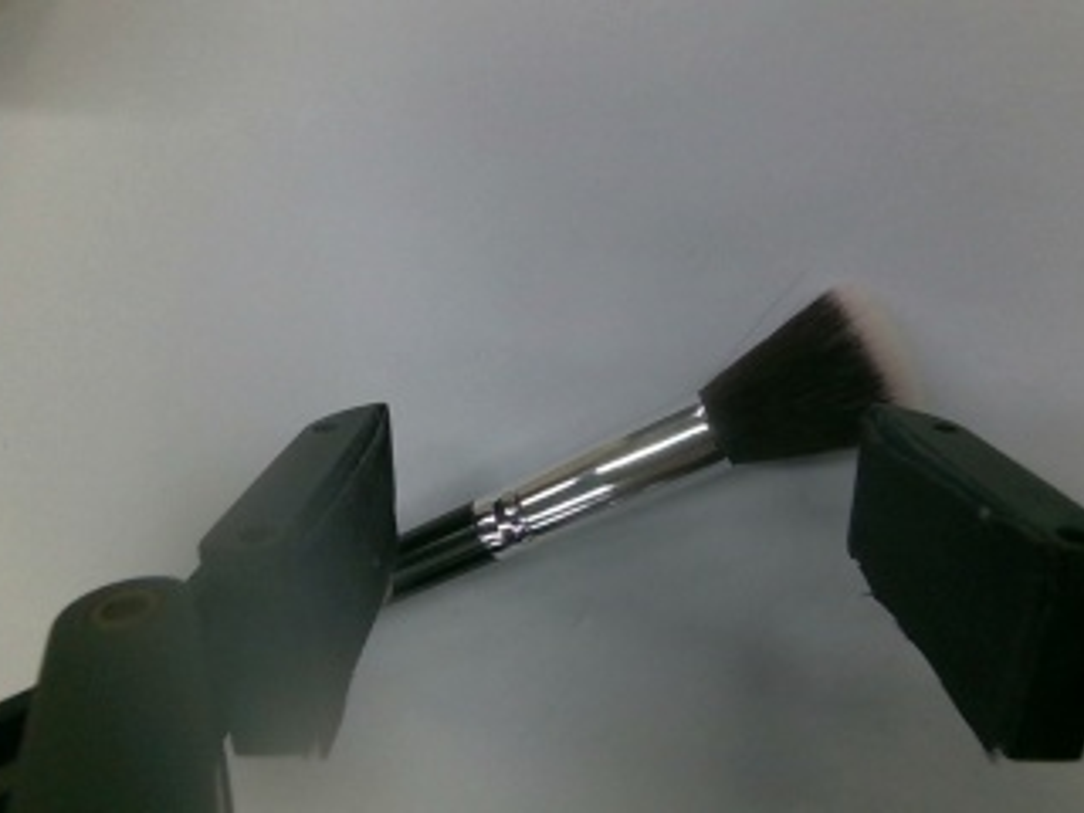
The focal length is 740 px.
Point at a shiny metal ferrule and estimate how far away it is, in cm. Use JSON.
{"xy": [672, 448], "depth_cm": 12.8}
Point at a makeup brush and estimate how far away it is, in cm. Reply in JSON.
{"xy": [777, 411], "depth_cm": 12.2}
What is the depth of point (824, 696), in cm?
13.3
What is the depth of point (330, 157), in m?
0.150
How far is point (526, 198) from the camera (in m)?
0.141
